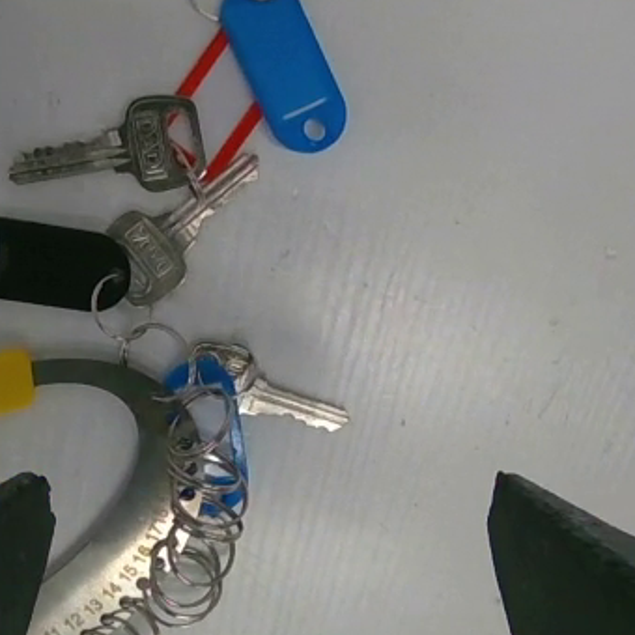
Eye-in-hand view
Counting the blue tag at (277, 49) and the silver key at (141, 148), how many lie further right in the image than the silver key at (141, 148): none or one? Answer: One
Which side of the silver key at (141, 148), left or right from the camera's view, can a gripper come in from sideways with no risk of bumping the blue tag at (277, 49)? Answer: Left
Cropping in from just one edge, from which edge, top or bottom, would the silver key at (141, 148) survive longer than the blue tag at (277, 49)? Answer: Top
